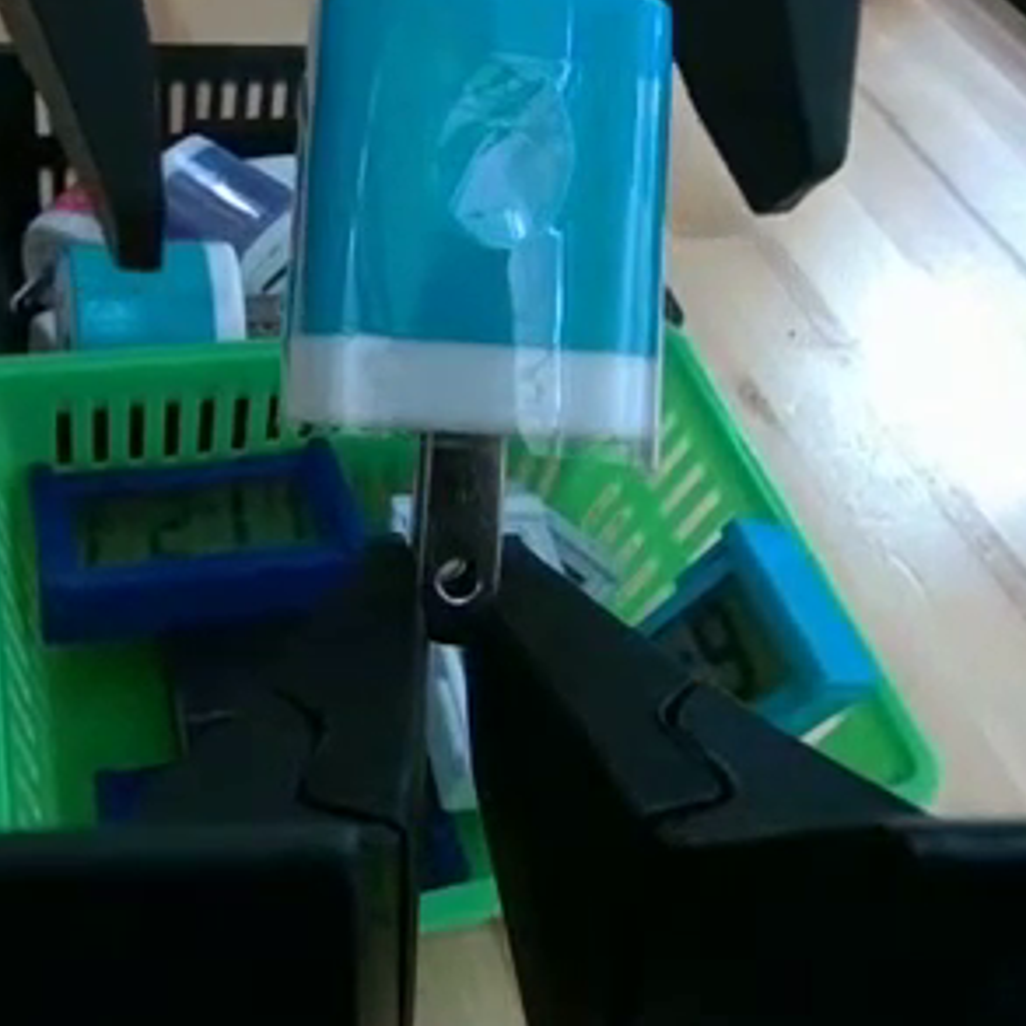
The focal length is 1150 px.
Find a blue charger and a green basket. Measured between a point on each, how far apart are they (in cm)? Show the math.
Blue charger: at (758, 628), depth ≈ 20.1 cm
Green basket: at (159, 407), depth ≈ 22.3 cm
Gap across the image ≈ 11.6 cm
Depth gap = 22.3 − 20.1 = 2.2 cm
Straight-line distance = √(gap across the image² + depth gap²) = √(11.6² + 2.2²) = 11.8 cm
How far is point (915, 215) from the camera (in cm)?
40.4
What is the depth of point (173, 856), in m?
0.04
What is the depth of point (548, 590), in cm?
9.1
